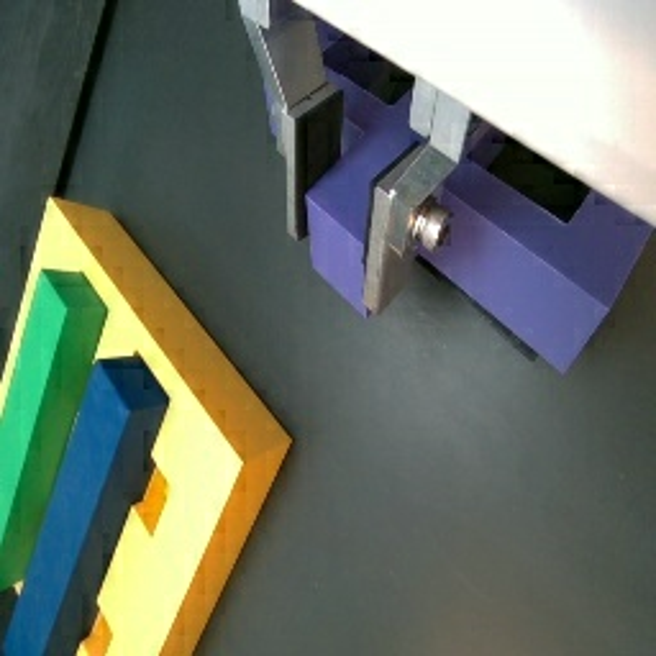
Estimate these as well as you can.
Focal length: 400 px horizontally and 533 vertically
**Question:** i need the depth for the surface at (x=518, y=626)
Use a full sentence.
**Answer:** Along the camera's viewing axis, the surface at (x=518, y=626) is 20.4 centimeters out.

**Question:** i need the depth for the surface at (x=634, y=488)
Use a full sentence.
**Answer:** Along the camera's viewing axis, the surface at (x=634, y=488) is 18.1 centimeters out.

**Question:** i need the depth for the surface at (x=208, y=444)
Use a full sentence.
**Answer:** Along the camera's viewing axis, the surface at (x=208, y=444) is 23.0 centimeters out.

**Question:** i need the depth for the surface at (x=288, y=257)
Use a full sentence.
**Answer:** Along the camera's viewing axis, the surface at (x=288, y=257) is 26.8 centimeters out.

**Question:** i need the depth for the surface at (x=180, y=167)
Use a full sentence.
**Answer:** Along the camera's viewing axis, the surface at (x=180, y=167) is 31.5 centimeters out.

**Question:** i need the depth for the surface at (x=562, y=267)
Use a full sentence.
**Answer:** Along the camera's viewing axis, the surface at (x=562, y=267) is 12.9 centimeters out.

